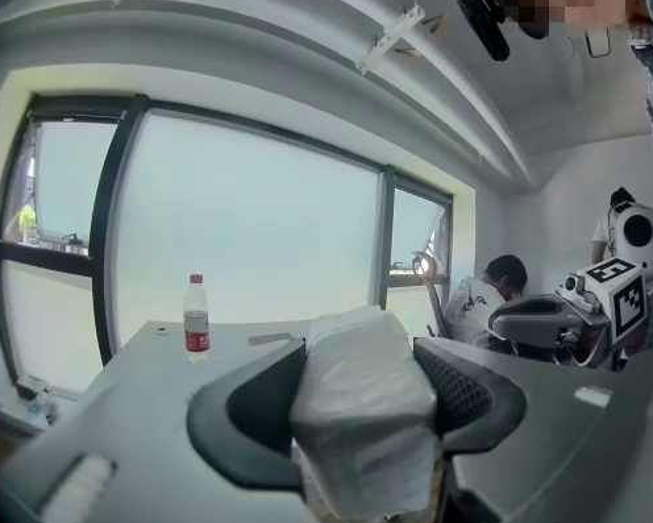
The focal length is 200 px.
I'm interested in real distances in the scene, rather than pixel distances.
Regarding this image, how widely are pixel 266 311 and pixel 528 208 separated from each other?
2.904 m

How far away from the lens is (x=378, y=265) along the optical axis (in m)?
1.384

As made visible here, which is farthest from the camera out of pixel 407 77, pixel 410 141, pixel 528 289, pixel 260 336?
pixel 528 289

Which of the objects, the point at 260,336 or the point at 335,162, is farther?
the point at 335,162

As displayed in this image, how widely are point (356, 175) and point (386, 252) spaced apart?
0.600m

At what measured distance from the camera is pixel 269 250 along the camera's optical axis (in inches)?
45.09

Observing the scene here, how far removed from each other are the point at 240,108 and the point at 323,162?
0.599 meters

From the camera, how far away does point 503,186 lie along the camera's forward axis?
161.3cm

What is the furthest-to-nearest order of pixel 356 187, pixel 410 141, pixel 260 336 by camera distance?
pixel 356 187 > pixel 410 141 > pixel 260 336

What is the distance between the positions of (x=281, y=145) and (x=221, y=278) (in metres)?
0.844

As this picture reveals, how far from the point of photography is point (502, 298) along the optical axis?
2.346 ft

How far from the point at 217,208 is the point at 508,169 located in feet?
7.692

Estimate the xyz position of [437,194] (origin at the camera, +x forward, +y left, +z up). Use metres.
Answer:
(1.596, -1.026, 0.625)

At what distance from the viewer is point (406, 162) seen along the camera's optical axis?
4.051ft

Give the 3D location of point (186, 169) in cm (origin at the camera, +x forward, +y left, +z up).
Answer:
(90.7, 75.9, 46.3)

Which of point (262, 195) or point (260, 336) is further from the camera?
point (262, 195)

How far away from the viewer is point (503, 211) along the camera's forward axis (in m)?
1.866

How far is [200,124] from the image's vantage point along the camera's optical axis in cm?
89.8

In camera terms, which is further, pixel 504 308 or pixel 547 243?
pixel 547 243

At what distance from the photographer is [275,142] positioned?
109.3cm

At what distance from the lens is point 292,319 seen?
4.059 ft

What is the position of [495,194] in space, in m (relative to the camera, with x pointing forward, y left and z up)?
(1.720, -1.951, 0.768)

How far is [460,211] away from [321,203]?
1.360m
